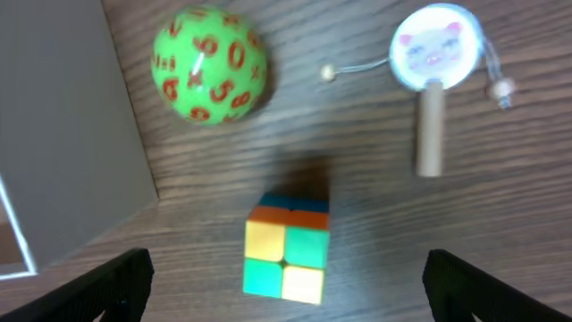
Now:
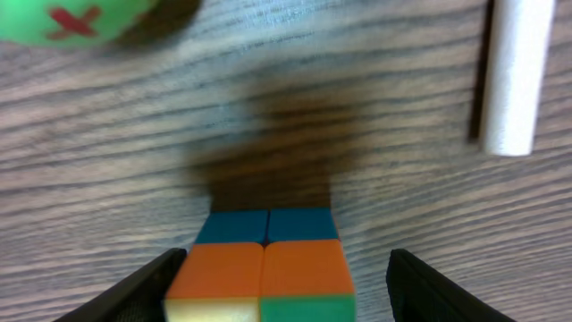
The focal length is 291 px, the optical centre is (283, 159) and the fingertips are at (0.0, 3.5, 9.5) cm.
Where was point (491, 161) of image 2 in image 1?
[429, 180]
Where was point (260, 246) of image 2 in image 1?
[289, 210]
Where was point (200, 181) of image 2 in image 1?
[263, 185]
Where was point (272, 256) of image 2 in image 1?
[293, 214]
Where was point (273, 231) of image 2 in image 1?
[295, 205]
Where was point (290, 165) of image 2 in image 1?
[312, 179]
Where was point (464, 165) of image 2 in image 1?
[413, 182]
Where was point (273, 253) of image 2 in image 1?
[294, 213]
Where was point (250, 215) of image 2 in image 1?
[286, 198]
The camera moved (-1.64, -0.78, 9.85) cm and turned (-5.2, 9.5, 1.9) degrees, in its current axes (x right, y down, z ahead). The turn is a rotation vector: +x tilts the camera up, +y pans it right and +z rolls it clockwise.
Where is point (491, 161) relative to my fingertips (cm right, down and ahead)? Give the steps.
In image 1: (429, 180)
Lens distortion: small
With the camera's turn undone = (429, 180) rotated by (5.2, -9.5, -1.9) degrees = (373, 149)
Parallax in x = 373 − 491 = -118 px
Pixels from centre = 373 − 283 = 90 px
Depth = (focal length × move right − pixels from centre × move ahead) / parallax = (291 × (-1.64) − 90 × 9.85) / (-118) = (-477.24 − 886.5) / (-118) = -1363.74 / (-118) = 11.6 cm
Right of the camera = (x − centre x) × depth / focal length = (491 − 283) × 11.6 / 291 = 8.3 cm
Down from the camera = (y − centre y) × depth / focal length = (161 − 159) × 11.6 / 291 = 0.1 cm
Offset = (right, down, depth) − fingertips = (8.3, 0.1, 11.6) − (0.0, 3.5, 9.5) = (8.3, -3.4, 2.1) cm
Between the fingers? no
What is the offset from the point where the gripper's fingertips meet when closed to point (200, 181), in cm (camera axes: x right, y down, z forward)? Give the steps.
In image 1: (263, 185)
Lens distortion: small
With the camera's turn undone = (263, 185) rotated by (5.2, -9.5, -1.9) degrees = (214, 160)
Parallax in y = 160 − 181 = -21 px
Pixels from centre = 160 − 159 = 1 px
Depth = (focal length × move down − pixels from centre × move ahead) / parallax = (291 × (-0.78) − 1 × 9.85) / (-21) = (-226.98 − 9.85) / (-21) = -236.83 / (-21) = 11.3 cm
Right of the camera = (x − centre x) × depth / focal length = (200 − 283) × 11.3 / 291 = -3.2 cm
Down from the camera = (y − centre y) × depth / focal length = (181 − 159) × 11.3 / 291 = 0.9 cm
Offset = (right, down, depth) − fingertips = (-3.2, 0.9, 11.3) − (0.0, 3.5, 9.5) = (-3.2, -2.6, 1.8) cm
Between the fingers? no
